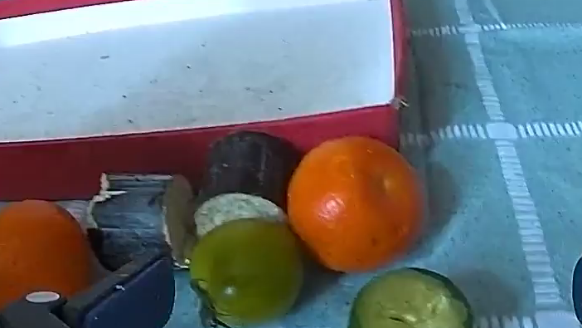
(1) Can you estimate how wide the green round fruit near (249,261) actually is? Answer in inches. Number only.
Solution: 1.3
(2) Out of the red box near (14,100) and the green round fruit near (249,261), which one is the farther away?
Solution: red box
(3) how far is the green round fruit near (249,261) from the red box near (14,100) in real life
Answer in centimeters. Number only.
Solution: 23.0
